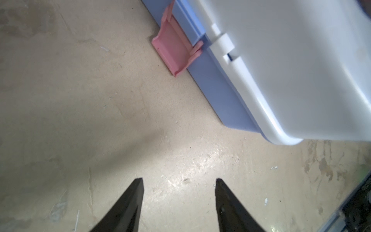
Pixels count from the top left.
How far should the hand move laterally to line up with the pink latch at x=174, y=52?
left 2 mm
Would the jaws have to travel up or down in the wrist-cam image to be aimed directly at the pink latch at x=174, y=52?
up
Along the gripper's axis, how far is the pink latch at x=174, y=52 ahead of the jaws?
95 mm
